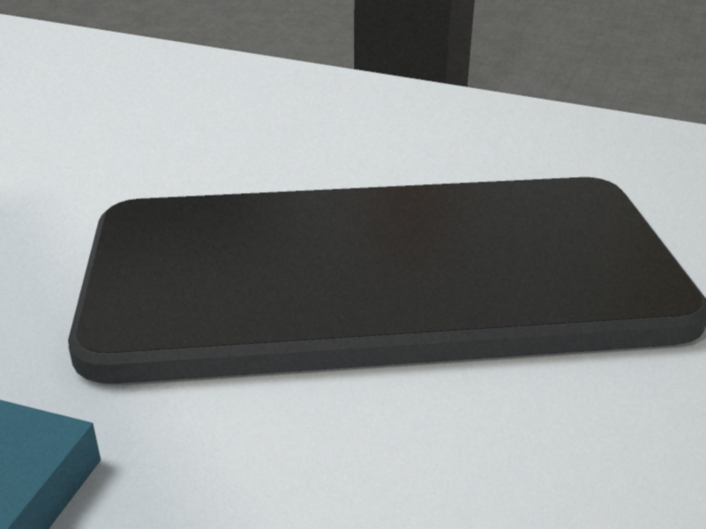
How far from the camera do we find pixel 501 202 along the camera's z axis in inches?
9.22

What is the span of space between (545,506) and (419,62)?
5.399 feet

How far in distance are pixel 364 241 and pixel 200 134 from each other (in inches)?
3.76

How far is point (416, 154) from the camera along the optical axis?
27.6 cm

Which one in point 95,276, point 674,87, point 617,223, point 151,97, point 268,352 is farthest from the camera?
point 674,87

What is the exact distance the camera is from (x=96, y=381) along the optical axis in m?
0.183

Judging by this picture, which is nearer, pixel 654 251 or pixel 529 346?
pixel 529 346

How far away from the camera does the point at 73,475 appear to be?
0.158 metres

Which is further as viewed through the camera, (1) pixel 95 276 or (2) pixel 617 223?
(2) pixel 617 223

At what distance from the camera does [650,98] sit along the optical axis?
7.400 ft

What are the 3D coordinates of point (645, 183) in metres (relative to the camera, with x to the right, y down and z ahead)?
(0.088, -0.024, 0.261)

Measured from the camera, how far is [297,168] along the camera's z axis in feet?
0.877

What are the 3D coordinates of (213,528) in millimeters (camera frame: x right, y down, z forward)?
(-25, 47, 153)

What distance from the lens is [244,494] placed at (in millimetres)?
160

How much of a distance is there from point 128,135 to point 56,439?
0.493 feet

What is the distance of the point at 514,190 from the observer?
0.786ft

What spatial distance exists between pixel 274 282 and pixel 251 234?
0.89 inches
